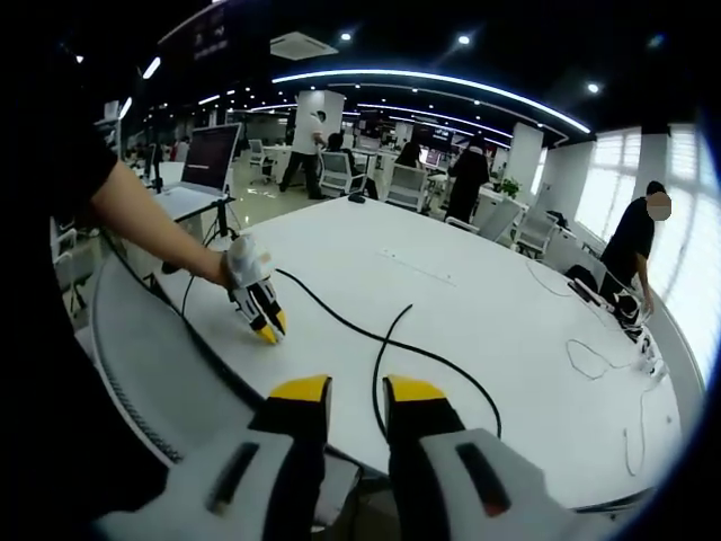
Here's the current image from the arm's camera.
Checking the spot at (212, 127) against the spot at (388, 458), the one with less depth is the spot at (388, 458).
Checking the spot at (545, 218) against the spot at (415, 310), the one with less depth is the spot at (415, 310).
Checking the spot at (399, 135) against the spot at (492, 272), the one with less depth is the spot at (492, 272).
